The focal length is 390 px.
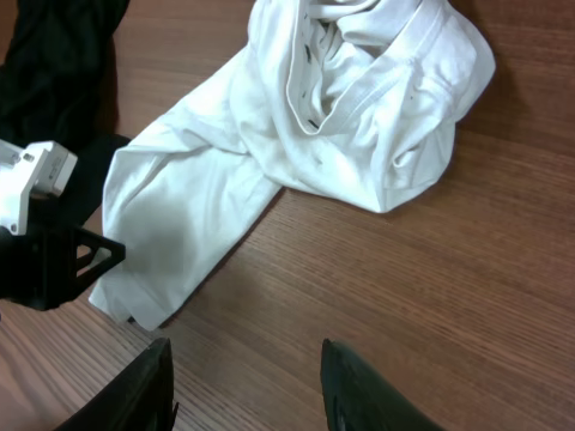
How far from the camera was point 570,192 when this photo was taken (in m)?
0.280

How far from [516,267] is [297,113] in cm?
18.8

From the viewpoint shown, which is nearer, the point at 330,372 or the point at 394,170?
the point at 330,372

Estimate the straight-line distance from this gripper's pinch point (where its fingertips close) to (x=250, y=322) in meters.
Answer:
0.250

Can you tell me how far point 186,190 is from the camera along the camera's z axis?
0.376 meters

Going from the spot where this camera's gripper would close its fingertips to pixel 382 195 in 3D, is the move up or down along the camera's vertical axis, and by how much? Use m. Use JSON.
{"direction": "up", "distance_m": 0.049}

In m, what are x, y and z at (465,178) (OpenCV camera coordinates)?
(0.134, -0.028, 0.305)

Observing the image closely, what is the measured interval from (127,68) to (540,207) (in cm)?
44.8

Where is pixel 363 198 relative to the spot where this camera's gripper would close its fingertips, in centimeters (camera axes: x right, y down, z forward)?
(6.6, -4.8, 21.0)

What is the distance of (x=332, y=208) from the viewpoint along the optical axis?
335 millimetres

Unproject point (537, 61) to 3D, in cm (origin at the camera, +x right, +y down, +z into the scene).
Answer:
(18.7, -11.6, 30.6)

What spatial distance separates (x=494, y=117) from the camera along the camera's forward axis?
1.010 feet

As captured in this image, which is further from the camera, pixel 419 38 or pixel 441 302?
pixel 441 302

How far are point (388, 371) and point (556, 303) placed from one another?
0.120 m

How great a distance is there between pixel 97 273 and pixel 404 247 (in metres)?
0.259

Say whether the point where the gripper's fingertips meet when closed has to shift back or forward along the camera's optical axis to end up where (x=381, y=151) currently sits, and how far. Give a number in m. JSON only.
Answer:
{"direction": "forward", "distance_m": 0.174}

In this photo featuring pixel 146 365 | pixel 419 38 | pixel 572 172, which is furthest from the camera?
pixel 572 172

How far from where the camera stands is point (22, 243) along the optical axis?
0.877ft

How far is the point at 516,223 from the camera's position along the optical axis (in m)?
0.287

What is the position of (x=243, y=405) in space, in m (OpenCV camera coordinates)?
(-0.037, 0.159, 0.323)

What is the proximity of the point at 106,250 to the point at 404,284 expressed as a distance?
0.885 ft

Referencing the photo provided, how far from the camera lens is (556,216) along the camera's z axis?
0.919ft

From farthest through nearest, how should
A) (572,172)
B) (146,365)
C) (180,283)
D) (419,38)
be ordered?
(180,283), (572,172), (419,38), (146,365)

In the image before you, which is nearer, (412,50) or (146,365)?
(146,365)

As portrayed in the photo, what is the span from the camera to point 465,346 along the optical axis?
28.1 centimetres

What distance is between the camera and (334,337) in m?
0.311

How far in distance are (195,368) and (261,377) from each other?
2.56 inches
